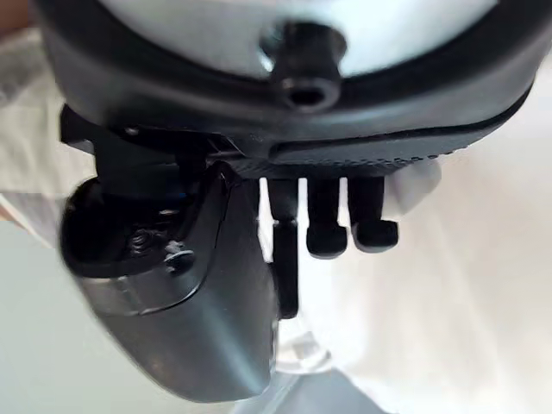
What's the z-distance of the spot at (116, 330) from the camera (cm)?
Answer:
5.8
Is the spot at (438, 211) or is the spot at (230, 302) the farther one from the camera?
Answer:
spot at (438, 211)
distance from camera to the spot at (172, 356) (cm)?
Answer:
6.2
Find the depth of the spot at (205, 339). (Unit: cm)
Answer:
6.2
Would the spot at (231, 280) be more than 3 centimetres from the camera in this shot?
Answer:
Yes.
